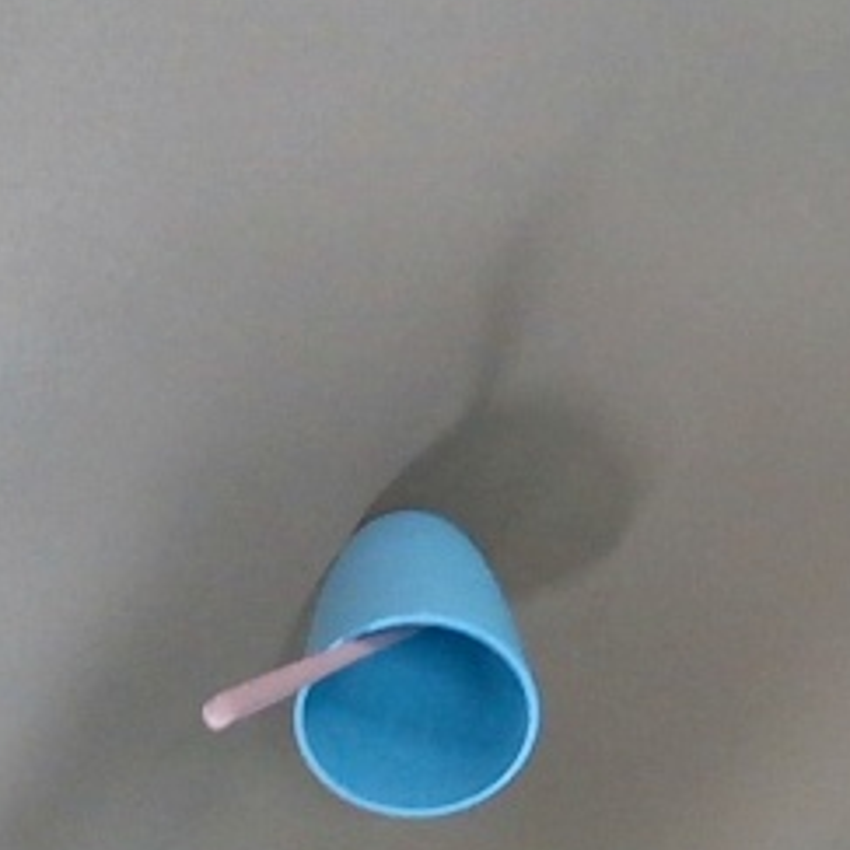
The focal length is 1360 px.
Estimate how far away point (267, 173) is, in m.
0.46
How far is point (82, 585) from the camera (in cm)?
52.0
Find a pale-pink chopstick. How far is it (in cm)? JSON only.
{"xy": [309, 669], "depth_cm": 38.4}
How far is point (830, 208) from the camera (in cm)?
48.1
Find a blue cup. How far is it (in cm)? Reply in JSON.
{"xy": [418, 732], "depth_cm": 48.8}
